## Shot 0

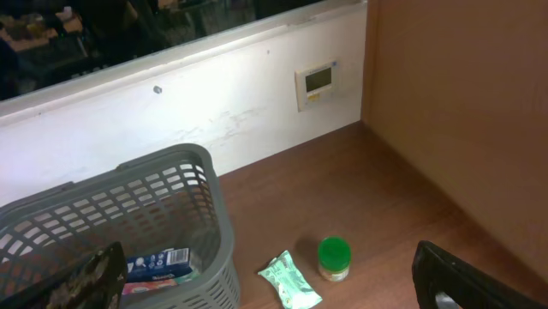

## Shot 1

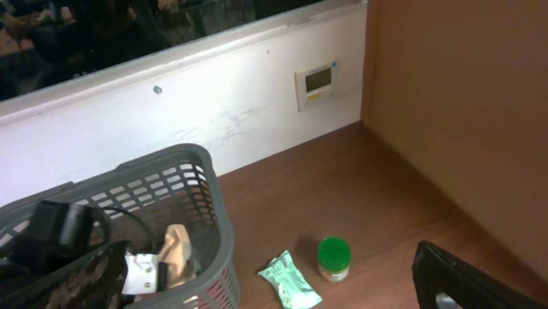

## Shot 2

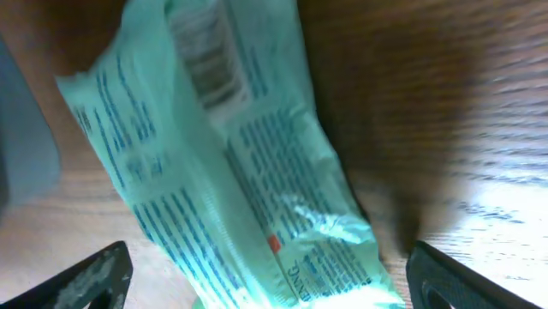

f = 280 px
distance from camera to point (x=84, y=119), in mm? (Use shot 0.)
612
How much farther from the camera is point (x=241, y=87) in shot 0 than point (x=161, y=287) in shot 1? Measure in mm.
317
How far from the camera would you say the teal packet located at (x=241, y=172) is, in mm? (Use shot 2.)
78
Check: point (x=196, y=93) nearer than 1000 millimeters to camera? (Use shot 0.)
Yes.
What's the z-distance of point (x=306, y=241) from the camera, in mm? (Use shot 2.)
88
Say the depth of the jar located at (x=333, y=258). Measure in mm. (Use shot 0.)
548
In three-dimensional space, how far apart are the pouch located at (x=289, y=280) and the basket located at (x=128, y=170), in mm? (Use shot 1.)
397
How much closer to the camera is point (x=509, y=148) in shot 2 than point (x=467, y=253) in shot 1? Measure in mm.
522
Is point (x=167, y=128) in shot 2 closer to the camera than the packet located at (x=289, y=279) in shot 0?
Yes.
